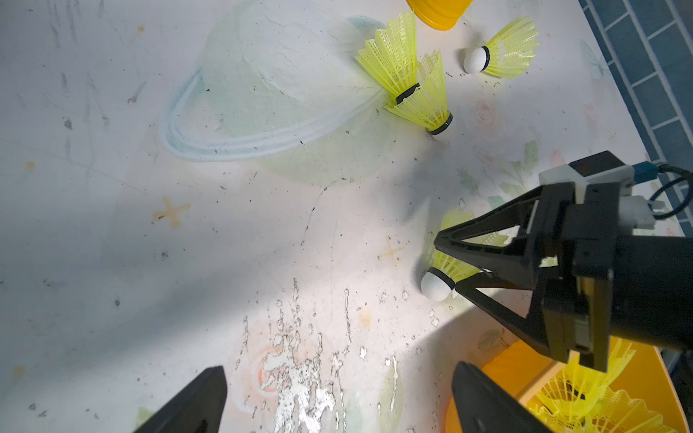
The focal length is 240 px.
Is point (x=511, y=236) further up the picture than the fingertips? yes
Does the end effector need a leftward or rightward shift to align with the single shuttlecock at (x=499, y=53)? right
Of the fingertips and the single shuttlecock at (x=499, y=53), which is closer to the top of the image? the single shuttlecock at (x=499, y=53)
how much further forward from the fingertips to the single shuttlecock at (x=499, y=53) about 30.6 centimetres
